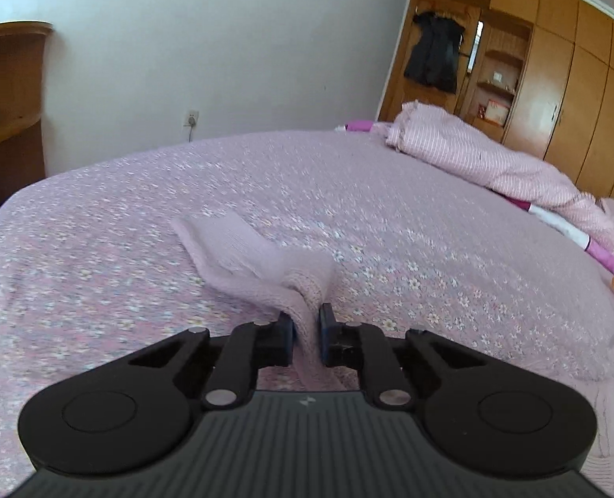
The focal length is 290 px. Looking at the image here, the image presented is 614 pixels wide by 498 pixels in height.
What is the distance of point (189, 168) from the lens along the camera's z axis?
1.340ft

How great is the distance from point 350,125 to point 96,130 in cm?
119.7

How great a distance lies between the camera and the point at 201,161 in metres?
0.44

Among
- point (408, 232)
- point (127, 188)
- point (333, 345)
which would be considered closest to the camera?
point (333, 345)

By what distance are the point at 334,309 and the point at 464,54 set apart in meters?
3.33

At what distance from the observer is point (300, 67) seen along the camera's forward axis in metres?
1.91

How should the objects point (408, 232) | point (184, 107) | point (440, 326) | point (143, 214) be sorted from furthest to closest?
point (184, 107) → point (408, 232) → point (143, 214) → point (440, 326)

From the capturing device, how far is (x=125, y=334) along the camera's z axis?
16.8 centimetres

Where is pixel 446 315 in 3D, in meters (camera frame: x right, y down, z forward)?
(0.138, 0.067, 0.264)

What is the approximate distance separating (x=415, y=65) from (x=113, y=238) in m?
3.21

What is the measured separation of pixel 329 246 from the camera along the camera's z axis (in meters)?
0.32

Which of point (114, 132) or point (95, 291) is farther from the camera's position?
point (114, 132)

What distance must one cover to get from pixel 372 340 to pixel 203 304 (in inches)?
6.15

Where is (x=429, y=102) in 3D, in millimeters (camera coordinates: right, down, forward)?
(1332, -1595, 2723)

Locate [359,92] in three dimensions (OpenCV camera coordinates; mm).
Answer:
(535, -1592, 2670)

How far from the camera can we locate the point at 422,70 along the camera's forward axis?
2422 mm

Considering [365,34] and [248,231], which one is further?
[365,34]

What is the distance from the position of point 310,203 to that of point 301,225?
63mm

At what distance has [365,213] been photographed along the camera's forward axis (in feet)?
1.35

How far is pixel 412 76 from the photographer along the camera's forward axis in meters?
2.56

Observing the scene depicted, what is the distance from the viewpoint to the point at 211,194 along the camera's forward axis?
0.35 metres

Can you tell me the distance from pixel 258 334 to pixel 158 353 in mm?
36
